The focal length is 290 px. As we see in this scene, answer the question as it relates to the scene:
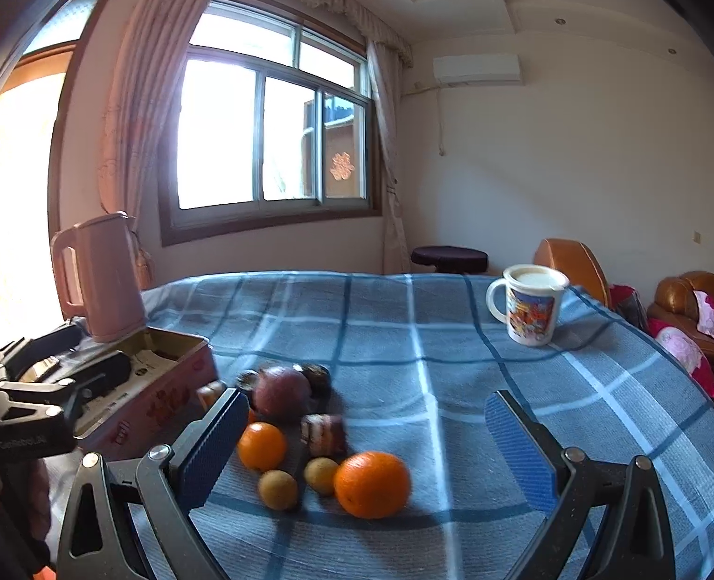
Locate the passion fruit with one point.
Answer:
[281, 393]

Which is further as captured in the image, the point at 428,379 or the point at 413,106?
the point at 413,106

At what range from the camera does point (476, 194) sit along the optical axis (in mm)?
2206

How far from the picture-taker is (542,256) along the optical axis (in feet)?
4.28

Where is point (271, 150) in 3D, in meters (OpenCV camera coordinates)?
(-0.526, -0.857, 1.552)

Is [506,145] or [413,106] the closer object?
[506,145]

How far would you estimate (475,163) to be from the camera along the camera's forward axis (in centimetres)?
213.1

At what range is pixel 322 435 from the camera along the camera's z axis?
185 millimetres

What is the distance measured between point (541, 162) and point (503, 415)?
2.47 meters

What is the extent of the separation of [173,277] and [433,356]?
1.22 metres

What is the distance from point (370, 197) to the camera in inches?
92.38

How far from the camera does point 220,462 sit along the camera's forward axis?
76mm

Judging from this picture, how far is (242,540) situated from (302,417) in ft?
0.43

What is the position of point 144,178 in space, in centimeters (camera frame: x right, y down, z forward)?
(-82.8, -44.9, 82.8)

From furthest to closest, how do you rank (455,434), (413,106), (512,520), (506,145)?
(413,106), (506,145), (455,434), (512,520)

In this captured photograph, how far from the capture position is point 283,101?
151.9 cm

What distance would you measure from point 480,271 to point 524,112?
1.45 meters

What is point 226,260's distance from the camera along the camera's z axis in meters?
1.34
